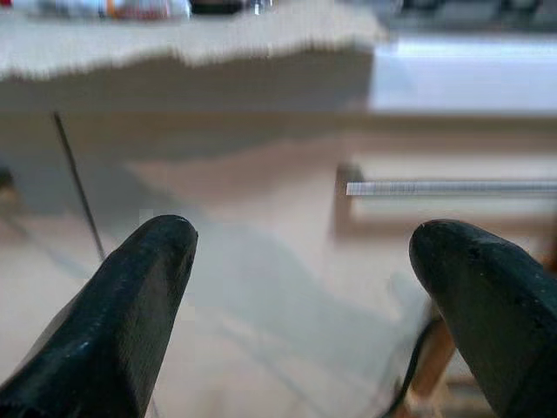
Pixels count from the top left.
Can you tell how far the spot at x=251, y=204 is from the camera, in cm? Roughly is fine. About 26 centimetres
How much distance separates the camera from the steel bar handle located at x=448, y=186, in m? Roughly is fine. About 0.24 metres
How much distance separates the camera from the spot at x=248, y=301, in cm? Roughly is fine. About 31 centimetres
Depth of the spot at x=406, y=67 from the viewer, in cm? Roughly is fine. About 19 centimetres
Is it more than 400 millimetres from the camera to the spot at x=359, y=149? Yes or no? No
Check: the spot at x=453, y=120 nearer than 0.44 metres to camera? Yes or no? Yes
